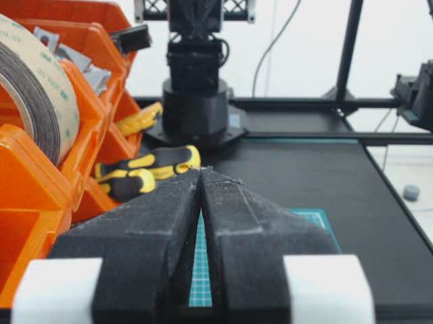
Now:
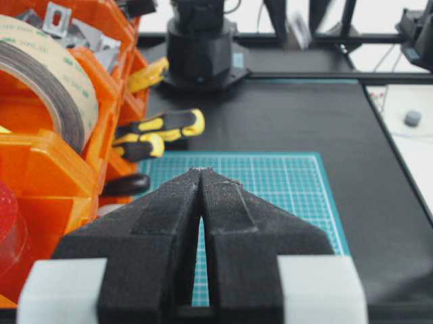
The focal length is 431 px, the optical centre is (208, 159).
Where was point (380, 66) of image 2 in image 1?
[379, 128]
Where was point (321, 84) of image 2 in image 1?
[320, 143]
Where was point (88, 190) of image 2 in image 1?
[60, 202]
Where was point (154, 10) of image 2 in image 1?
[149, 45]
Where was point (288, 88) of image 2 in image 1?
[286, 147]
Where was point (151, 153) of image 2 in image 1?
[141, 190]
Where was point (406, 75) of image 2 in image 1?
[406, 135]
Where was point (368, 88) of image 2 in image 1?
[368, 148]
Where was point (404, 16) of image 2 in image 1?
[398, 81]
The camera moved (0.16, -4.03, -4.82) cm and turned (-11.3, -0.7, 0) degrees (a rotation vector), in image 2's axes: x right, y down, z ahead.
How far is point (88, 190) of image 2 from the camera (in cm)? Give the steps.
Same point in image 1: (60, 202)
Lens distortion: small
Without the rotation = (60, 202) rotated by (11.3, 0.7, 0) degrees = (66, 117)
Disparity in y = 117 - 190 = -73 px
Pixels from centre = 117 - 159 = -42 px
Depth = (focal length × move down - pixels from centre × move ahead) / disparity = (431 × (-4.03) - (-42) × (-4.82)) / (-73) = (-1736.93 - 202.44) / (-73) = -1939.37 / (-73) = 26.6 cm
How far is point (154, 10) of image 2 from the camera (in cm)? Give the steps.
Same point in image 1: (149, 45)
Lens distortion: small
Without the rotation = (149, 45) rotated by (11.3, 0.7, 0) degrees = (150, -52)
Disparity in y = -52 - 10 = -62 px
Pixels from centre = -52 - 159 = -211 px
Depth = (focal length × move down - pixels from centre × move ahead) / disparity = (431 × (-4.03) - (-211) × (-4.82)) / (-62) = (-1736.93 - 1017.02) / (-62) = -2753.95 / (-62) = 44.4 cm
